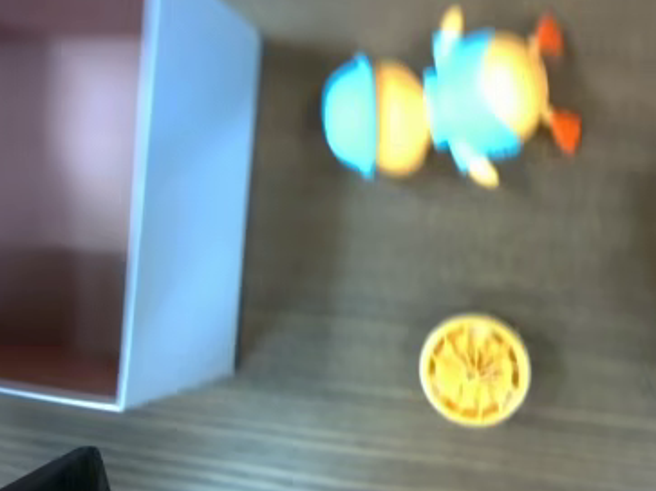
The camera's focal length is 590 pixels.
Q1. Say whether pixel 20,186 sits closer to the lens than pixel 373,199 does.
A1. no

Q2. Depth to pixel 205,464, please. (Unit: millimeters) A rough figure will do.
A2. 339

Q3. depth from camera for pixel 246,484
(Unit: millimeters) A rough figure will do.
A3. 329

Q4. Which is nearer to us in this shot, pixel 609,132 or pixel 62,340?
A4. pixel 609,132

